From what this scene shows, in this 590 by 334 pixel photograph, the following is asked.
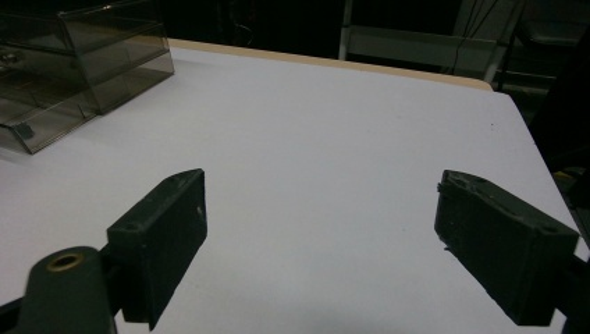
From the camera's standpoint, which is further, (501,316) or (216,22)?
(216,22)

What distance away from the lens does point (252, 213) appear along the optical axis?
0.743 feet

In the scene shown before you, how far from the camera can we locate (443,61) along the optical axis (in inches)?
55.79

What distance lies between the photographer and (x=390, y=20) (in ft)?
5.72

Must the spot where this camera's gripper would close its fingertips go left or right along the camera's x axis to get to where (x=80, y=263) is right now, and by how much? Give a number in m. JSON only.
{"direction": "left", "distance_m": 0.050}

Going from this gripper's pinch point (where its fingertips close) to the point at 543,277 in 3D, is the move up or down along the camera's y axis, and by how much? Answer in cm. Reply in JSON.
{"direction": "down", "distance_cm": 1.8}

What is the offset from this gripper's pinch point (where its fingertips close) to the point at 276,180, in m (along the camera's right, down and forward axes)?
(-0.024, 0.005, 0.144)

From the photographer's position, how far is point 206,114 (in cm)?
34.2

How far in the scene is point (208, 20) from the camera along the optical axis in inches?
59.31

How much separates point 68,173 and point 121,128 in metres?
0.07

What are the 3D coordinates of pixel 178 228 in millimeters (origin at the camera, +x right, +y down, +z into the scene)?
(-30, 16, 78)

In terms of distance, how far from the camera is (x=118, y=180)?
0.26 meters

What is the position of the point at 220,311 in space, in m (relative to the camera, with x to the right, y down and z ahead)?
(-0.041, 0.081, 0.169)

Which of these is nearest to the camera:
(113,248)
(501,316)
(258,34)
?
(113,248)

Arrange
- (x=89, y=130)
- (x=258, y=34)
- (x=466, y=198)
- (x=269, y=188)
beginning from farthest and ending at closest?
(x=258, y=34)
(x=89, y=130)
(x=269, y=188)
(x=466, y=198)

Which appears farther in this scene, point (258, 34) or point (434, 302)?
point (258, 34)

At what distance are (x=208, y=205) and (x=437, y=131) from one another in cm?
24.4

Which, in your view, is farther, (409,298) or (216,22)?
(216,22)

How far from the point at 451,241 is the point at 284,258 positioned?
0.403 ft

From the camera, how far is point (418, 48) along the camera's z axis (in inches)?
55.46

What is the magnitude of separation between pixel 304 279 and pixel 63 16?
320 millimetres

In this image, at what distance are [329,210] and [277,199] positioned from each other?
0.04m

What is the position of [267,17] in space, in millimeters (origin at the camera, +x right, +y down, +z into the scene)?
(-163, -913, 1844)

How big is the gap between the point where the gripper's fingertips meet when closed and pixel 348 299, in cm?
9.7

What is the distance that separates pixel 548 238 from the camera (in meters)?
0.06

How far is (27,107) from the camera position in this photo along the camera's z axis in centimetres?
34.9

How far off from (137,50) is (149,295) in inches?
14.73
